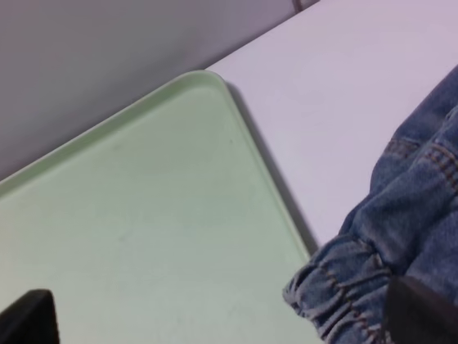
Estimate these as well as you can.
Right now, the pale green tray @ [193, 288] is 21.7 cm from the gripper tips.
